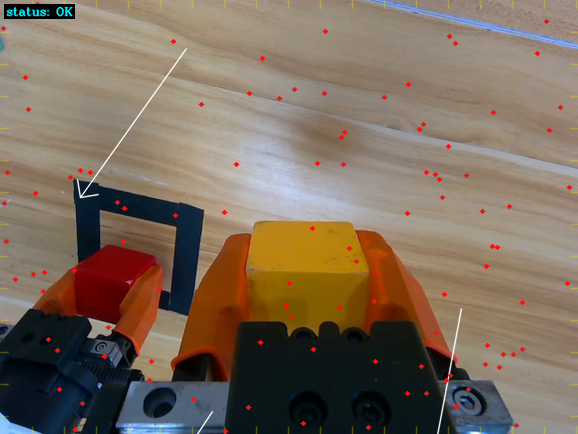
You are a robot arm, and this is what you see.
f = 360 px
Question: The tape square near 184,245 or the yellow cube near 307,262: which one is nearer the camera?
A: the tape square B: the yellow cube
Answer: B

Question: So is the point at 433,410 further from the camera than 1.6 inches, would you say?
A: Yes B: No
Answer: A

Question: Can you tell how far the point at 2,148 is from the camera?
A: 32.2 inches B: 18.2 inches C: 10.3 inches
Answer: C

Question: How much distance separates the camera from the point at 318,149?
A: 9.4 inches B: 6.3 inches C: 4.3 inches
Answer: A

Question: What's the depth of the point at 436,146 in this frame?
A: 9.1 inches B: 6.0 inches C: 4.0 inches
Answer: A

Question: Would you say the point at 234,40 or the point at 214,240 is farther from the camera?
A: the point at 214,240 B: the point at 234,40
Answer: A

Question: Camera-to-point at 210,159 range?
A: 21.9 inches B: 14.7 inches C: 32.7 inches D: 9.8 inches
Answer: D

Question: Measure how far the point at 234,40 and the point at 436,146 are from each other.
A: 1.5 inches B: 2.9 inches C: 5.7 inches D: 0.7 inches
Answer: C

